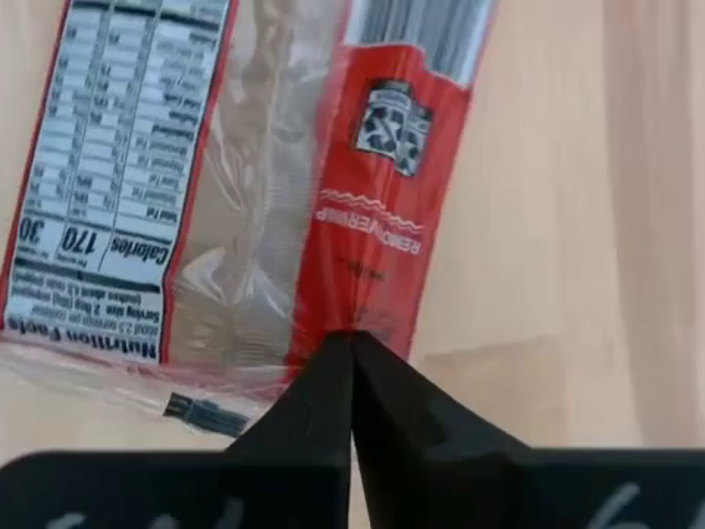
[request] I need to know if the point at (x=362, y=168) is closer than 0.18 m to the camera.
[reply] Yep
[request] Depth check: which is nearer the camera, the point at (x=115, y=68) or the point at (x=510, y=140)?
[reply] point at (x=115, y=68)
[request] Give the depth of the point at (x=338, y=396) relative to the camera. Report lengths in metres. Just the number.
[reply] 0.073
